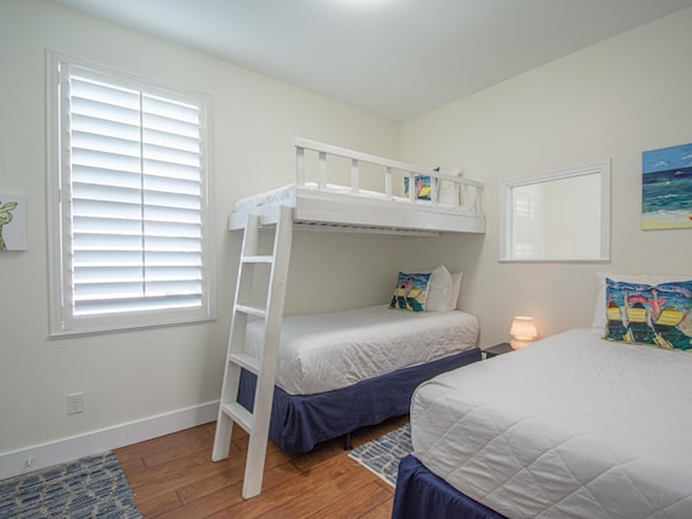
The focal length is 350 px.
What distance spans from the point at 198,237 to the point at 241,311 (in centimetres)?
74

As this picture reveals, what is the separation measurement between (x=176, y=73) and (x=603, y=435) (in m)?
2.99

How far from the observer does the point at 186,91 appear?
2.51 meters

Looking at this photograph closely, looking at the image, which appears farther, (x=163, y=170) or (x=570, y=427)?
(x=163, y=170)

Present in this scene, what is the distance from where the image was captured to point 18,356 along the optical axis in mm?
2007

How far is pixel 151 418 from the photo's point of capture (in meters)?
2.36

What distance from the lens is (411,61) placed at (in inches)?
104

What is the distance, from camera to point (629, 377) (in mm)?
1356

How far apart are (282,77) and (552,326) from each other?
289cm

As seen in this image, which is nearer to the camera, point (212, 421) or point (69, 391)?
point (69, 391)

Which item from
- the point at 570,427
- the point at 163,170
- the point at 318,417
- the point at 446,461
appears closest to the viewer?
the point at 570,427

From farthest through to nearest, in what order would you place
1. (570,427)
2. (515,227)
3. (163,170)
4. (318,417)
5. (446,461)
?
(515,227), (163,170), (318,417), (446,461), (570,427)

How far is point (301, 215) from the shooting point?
1925 mm

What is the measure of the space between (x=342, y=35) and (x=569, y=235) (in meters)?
2.57

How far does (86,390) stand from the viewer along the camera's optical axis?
7.15ft

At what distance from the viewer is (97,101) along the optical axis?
2.21 metres

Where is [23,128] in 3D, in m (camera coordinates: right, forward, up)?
(-1.75, 2.02, 0.72)

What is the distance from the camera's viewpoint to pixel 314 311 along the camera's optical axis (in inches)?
125

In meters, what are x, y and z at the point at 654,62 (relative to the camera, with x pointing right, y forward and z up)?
(1.93, 2.12, 1.23)

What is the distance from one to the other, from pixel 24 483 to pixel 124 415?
0.50m

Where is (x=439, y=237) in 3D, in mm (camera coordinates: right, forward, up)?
(929, 3454, 216)

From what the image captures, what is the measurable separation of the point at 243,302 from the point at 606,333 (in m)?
2.16

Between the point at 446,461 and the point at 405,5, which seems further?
the point at 405,5
